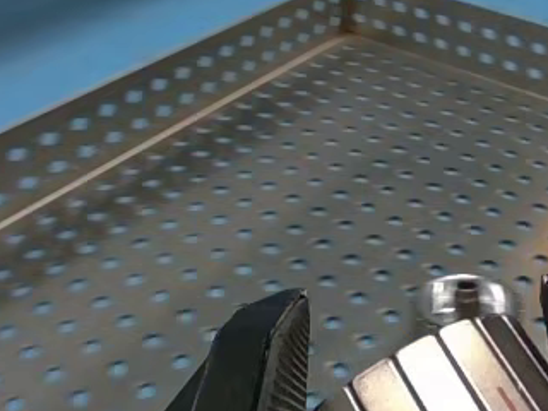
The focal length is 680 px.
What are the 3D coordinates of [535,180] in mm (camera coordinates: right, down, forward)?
(126, -12, 313)

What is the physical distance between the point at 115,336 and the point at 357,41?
261mm

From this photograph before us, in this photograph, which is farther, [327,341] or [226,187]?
[226,187]

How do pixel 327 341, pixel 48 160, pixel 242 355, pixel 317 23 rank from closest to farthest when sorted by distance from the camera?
pixel 242 355, pixel 327 341, pixel 48 160, pixel 317 23

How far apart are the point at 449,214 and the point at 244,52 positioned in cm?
15.7

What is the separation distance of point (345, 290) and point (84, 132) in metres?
0.149

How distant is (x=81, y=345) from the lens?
263 millimetres

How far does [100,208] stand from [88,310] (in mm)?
63

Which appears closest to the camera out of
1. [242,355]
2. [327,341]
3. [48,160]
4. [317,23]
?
[242,355]

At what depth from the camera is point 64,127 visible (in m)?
0.322

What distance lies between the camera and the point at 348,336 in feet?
0.825

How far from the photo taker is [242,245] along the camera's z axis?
29.7cm

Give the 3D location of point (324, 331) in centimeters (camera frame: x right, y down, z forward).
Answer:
(2.0, 4.8, 25.5)

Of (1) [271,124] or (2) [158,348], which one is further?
(1) [271,124]

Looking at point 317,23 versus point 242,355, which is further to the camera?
point 317,23

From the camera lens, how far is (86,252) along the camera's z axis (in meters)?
0.303

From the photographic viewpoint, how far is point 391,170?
0.328 m

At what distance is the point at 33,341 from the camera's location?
0.267 metres

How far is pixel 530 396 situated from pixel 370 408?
2.0 cm

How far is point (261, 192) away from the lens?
32.4 cm

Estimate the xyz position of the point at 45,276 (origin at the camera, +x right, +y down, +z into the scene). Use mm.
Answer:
(-94, 30, 294)

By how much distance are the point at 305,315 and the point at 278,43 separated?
12.56 inches

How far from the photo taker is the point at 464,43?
396 mm
